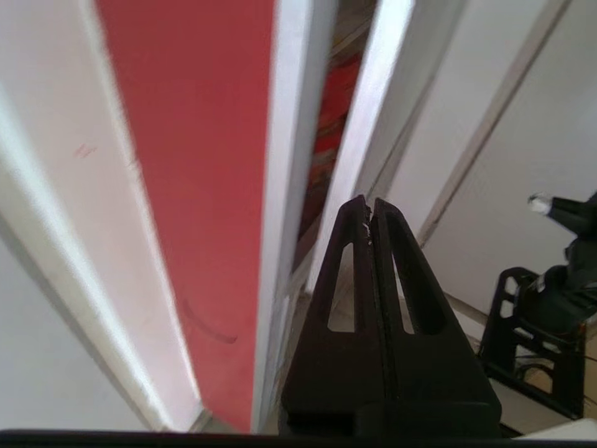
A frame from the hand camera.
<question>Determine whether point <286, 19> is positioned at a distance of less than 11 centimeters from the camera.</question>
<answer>No</answer>
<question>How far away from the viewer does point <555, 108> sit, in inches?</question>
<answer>32.1 inches</answer>
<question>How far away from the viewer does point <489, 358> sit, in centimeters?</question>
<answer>56.1 centimeters</answer>
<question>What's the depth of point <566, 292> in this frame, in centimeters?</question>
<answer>50.7 centimeters</answer>
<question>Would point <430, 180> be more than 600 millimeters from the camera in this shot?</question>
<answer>Yes</answer>
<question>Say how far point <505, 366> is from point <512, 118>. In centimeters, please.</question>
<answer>58.3 centimeters</answer>
